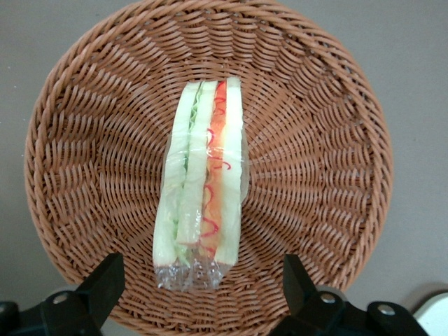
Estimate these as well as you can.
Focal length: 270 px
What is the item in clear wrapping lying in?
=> A round wicker basket.
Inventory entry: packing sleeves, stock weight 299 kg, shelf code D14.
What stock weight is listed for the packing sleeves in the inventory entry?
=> The listed stock weight is 299 kg.
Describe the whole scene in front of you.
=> A round brown wicker basket sits on a plain grey surface, with what looks like a sandwich in clear plastic wrapping lying inside it. The sandwich has pale bread with green and orange-red filling. Your two black gripper fingers show at the bottom edge, and part of a white object is at the lower right corner.
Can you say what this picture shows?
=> It shows a plastic-wrapped sandwich in a round woven basket, seen from above with your black gripper fingers at the bottom.
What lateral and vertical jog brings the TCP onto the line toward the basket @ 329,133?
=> 0.105 meters right; 0.072 meters up.
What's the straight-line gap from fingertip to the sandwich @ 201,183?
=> 0.045 meters.
